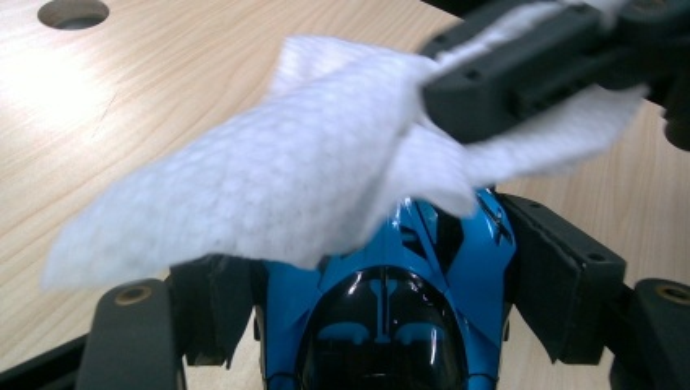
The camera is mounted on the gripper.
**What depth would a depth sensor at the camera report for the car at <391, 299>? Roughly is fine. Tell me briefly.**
Roughly 3 inches.

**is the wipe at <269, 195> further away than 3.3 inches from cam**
no

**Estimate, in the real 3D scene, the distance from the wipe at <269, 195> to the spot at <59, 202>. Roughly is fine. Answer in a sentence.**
They're about 8 inches apart.

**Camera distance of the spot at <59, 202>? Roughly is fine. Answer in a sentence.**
The camera is 8 inches from the spot at <59, 202>.

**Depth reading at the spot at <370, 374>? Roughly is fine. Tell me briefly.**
Roughly 3 inches.

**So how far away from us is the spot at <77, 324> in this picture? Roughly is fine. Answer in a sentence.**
I'd estimate 6 inches.

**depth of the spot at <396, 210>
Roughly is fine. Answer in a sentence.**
Its depth is about 3 inches.

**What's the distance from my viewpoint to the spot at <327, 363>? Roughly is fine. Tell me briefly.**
Somewhere near 3 inches.

